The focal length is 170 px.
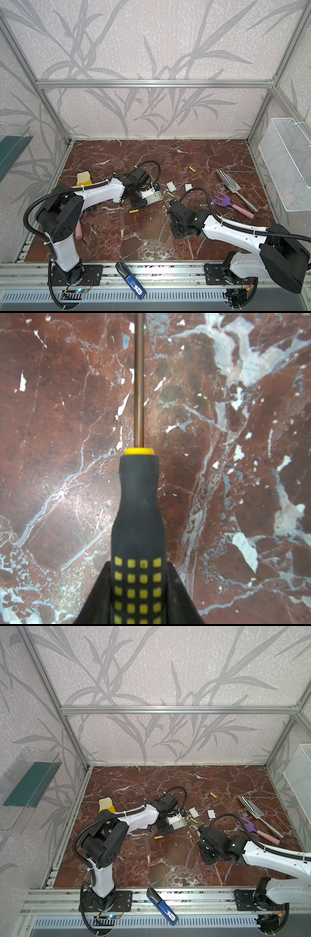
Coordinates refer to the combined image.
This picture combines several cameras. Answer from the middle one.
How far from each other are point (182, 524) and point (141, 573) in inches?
2.59

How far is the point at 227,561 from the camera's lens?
0.126 meters

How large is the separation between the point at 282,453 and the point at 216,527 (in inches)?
2.36

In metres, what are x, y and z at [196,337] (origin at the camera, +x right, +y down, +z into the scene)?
(0.025, -0.077, 0.115)

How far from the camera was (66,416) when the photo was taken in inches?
4.64

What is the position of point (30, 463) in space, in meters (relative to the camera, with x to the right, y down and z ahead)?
(-0.093, -0.003, 0.120)

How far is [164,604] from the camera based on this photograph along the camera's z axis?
0.064 m

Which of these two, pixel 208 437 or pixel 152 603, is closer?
pixel 152 603

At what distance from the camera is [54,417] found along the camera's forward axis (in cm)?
11.8

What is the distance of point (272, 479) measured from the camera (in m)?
0.122

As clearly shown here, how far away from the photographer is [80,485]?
0.122m

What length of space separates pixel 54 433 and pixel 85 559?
0.090m

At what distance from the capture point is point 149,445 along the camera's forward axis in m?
0.120

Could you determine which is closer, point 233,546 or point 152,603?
point 152,603

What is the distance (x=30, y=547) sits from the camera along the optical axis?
12.5cm

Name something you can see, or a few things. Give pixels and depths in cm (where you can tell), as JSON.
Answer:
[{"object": "black-and-yellow-handled screwdriver", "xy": [140, 528]}, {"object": "red-brown marble-look tabletop", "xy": [1, 463], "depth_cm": 12.0}]

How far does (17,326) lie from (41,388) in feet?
0.142
